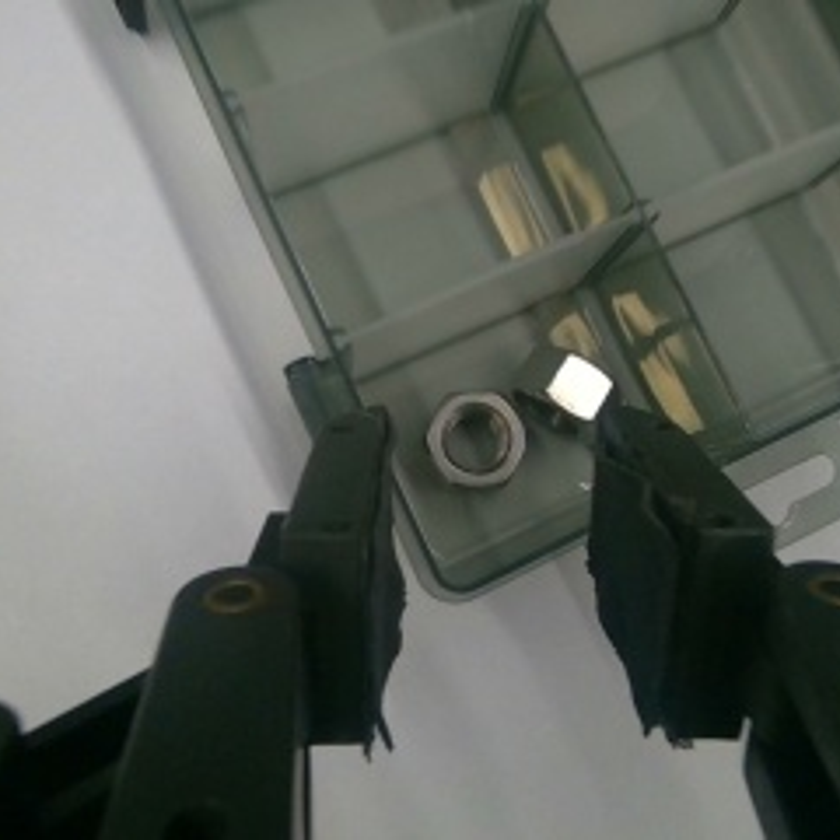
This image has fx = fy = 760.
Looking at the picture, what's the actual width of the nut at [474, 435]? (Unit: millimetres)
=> 21
